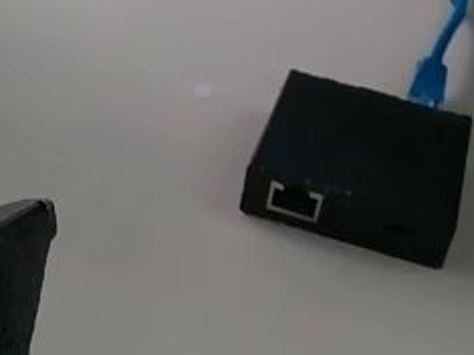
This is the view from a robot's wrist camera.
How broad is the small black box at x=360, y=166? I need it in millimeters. 54
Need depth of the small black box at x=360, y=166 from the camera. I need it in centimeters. 21.4
